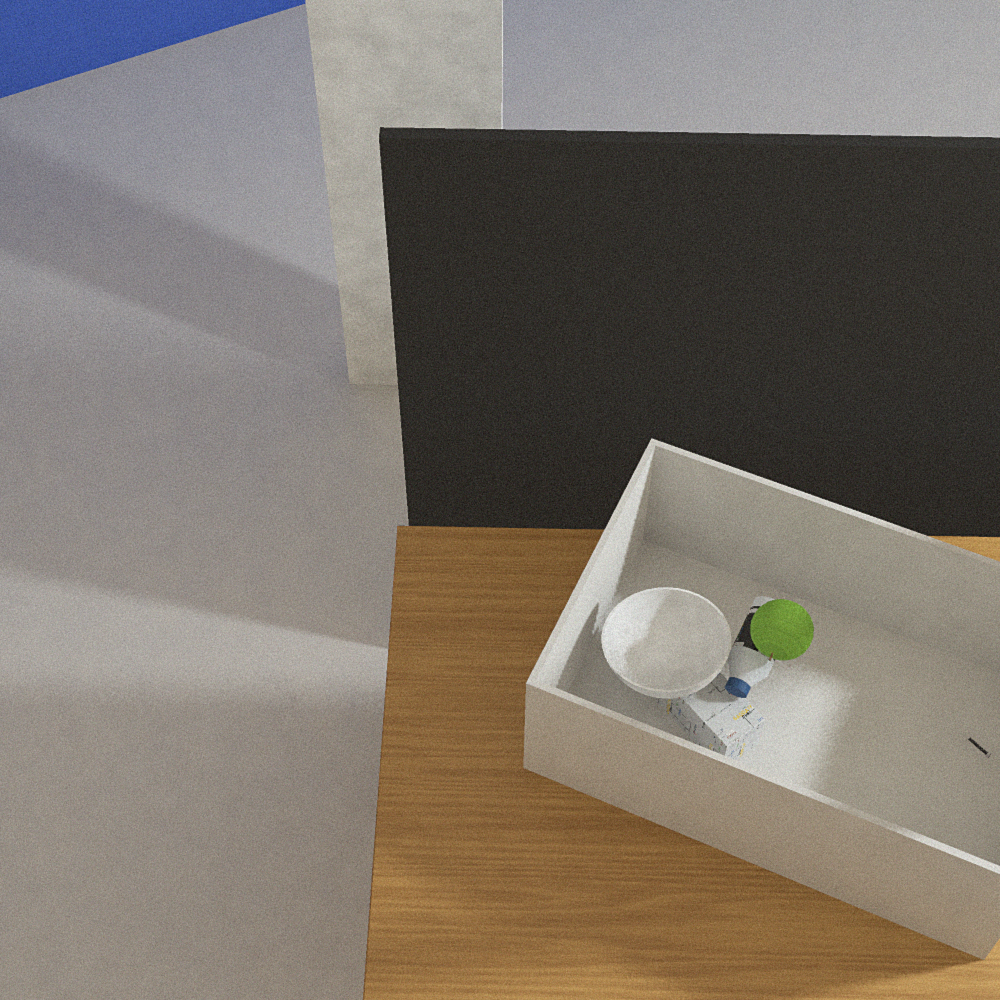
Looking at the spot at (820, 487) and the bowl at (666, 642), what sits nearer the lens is the bowl at (666, 642).
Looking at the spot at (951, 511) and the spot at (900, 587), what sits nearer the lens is the spot at (900, 587).
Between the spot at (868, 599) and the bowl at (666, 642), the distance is twenty-nine centimetres.
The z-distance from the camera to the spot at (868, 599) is two hundred eleven centimetres.
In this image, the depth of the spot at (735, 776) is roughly one hundred eighty centimetres.
